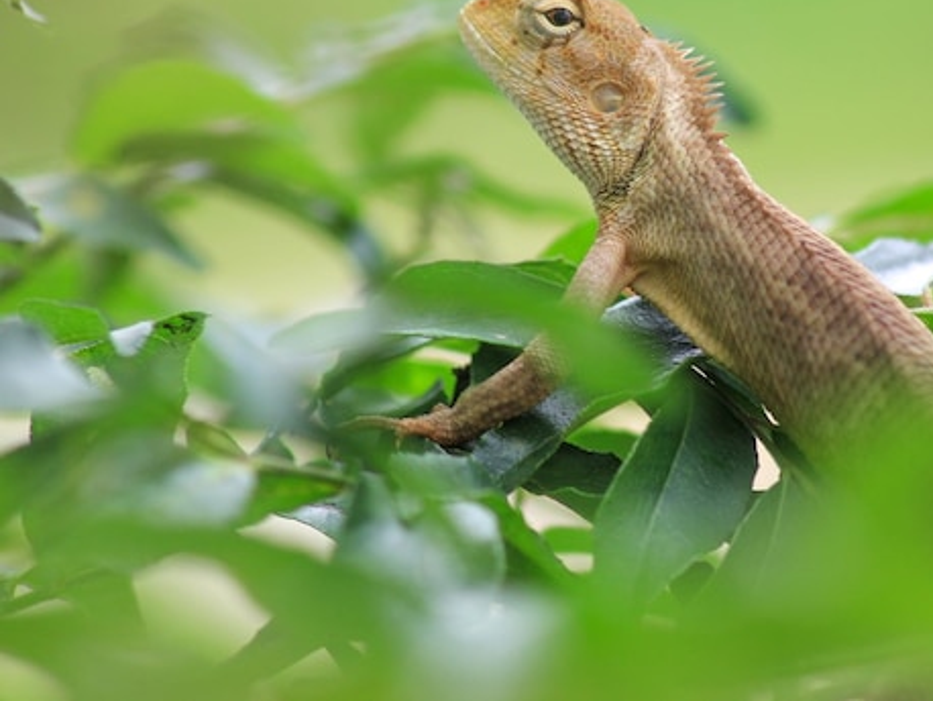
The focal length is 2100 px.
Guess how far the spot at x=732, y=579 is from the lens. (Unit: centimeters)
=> 20.8
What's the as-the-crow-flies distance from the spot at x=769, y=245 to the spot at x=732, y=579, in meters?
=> 0.061
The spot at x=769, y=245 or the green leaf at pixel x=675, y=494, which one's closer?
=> green leaf at pixel x=675, y=494
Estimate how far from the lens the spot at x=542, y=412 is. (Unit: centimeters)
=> 23.2
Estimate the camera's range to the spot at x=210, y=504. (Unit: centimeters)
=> 17.4
